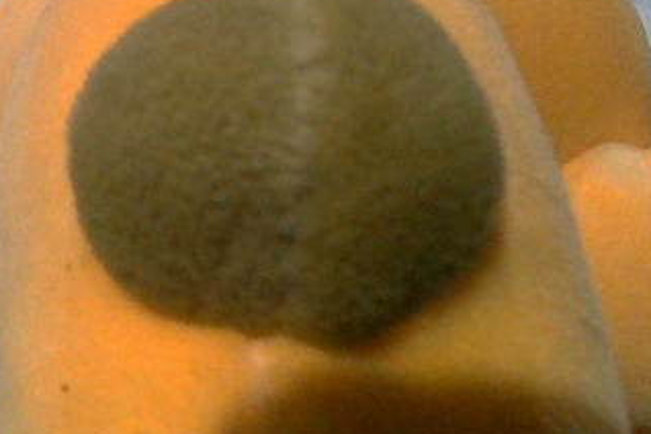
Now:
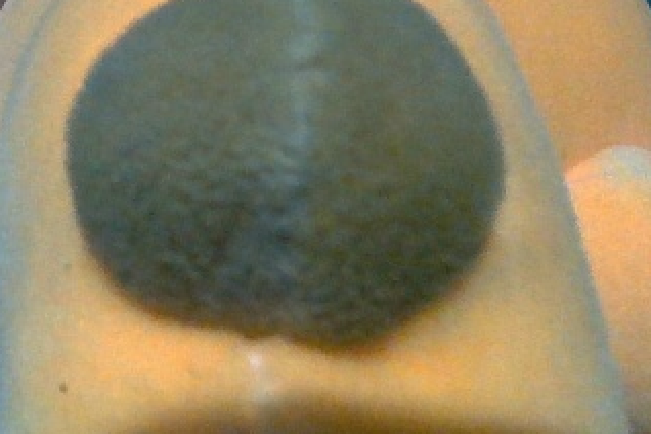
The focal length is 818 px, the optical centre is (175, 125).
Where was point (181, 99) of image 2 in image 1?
moved
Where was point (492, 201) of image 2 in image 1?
on the gripper
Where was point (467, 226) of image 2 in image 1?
on the gripper
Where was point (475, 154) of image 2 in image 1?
on the gripper
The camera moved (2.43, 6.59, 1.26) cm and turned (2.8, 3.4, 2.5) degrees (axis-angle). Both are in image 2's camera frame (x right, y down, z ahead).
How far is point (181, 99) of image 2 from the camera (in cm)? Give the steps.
In image 1: it moved, so can't triangulate
Depth ≈ 6.1 cm
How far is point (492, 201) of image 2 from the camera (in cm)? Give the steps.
In image 1: it moves with the camera, so can't triangulate
Depth ≈ 6.5 cm
